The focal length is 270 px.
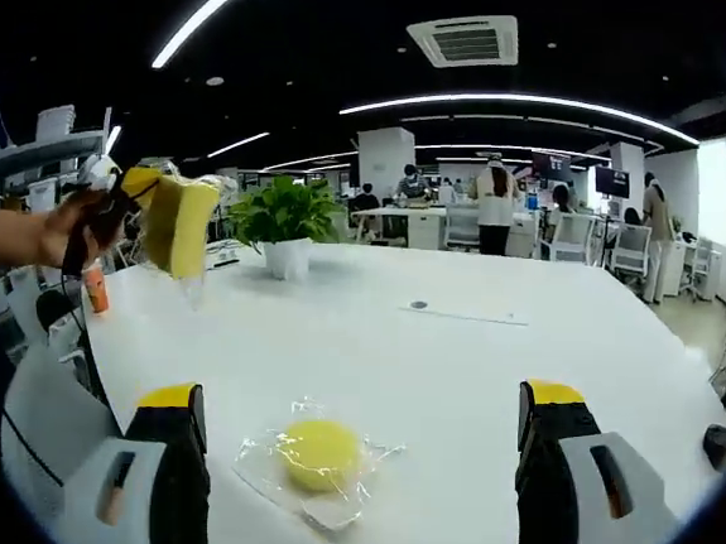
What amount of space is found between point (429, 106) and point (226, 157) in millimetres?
4713

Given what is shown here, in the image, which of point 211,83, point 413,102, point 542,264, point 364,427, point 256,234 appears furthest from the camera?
point 413,102

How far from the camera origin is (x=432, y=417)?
0.28 meters

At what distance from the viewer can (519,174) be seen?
5.06 metres

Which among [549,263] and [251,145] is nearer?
[549,263]

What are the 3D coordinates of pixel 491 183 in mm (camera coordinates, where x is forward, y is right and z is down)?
(2358, 1298, -890)

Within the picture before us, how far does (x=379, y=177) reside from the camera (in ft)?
18.21

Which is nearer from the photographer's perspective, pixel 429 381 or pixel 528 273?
pixel 429 381

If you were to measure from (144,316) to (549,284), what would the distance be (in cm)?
119.5

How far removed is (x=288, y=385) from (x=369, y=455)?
169mm

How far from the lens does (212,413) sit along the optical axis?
284 mm

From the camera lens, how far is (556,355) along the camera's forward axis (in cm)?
35.6

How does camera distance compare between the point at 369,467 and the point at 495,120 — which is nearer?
the point at 369,467

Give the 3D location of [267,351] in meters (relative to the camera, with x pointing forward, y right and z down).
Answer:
(0.442, -0.172, 0.143)

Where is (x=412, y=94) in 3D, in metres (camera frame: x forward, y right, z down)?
(3.459, 0.776, -2.796)

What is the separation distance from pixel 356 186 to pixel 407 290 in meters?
5.40

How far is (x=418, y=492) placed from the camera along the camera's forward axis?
18.5cm

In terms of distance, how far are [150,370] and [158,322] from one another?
0.24 m

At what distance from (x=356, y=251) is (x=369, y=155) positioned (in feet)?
16.45

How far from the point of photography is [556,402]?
7.0 cm

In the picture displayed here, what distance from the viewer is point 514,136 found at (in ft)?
15.82

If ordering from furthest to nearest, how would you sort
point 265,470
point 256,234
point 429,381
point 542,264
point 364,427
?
point 542,264 > point 256,234 > point 429,381 > point 364,427 > point 265,470

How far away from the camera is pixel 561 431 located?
55mm
